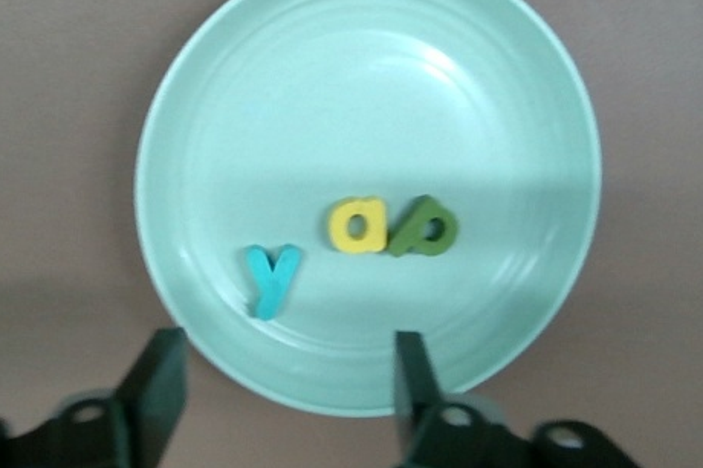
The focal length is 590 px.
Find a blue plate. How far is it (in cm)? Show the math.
Position in the image: (390, 75)
Endpoints: (143, 248), (592, 111)
Size in pixels = √((592 − 143)² + (248 − 111)²) = 469 px
True size ≈ 19.8 cm
Depth = focal length × true size ÷ size in pixels = 590 × 19.8 ÷ 469 = 24.9 cm
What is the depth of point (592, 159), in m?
0.262
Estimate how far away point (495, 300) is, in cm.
27.8
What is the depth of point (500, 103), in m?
0.268
